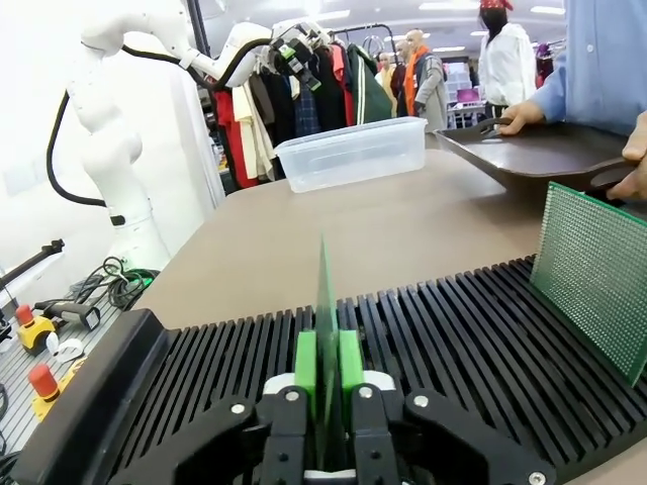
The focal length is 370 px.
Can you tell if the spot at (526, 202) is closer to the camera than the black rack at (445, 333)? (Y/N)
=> N
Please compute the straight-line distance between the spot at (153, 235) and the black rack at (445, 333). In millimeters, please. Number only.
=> 833
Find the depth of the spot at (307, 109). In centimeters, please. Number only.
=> 180.7
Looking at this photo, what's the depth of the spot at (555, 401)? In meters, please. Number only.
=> 0.136
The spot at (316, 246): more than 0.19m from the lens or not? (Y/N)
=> Y
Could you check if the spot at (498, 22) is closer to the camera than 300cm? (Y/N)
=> Y
